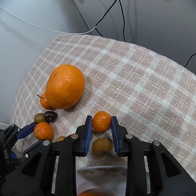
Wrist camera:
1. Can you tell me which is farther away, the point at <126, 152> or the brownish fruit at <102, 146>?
the brownish fruit at <102, 146>
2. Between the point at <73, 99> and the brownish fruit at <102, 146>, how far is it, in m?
approx. 0.076 m
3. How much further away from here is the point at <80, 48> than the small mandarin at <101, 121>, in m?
approx. 0.090 m
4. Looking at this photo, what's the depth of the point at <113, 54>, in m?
approx. 0.166 m
